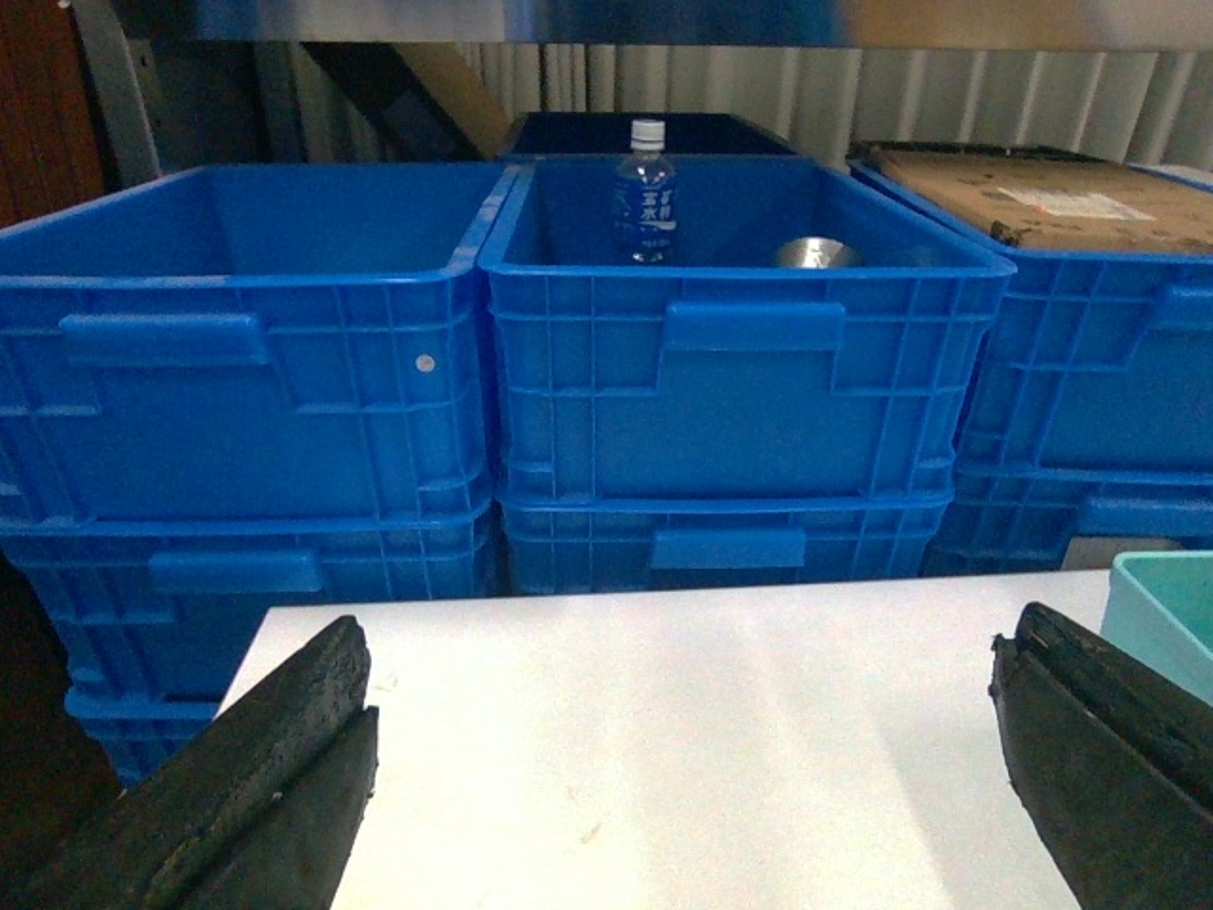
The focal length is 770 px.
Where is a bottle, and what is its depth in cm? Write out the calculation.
Location: (645, 188)
Edges: (615, 192), (675, 192)
Size in the image = 675 - 615 = 60 px
Real size: about 5.7 cm
Depth = focal length * real size / size in the image = 770 * 5.7 / 60 = 73.2 cm
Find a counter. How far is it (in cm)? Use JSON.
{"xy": [664, 740], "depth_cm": 40.9}
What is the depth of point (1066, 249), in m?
0.510
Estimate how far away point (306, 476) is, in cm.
46.4
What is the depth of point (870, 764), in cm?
39.5
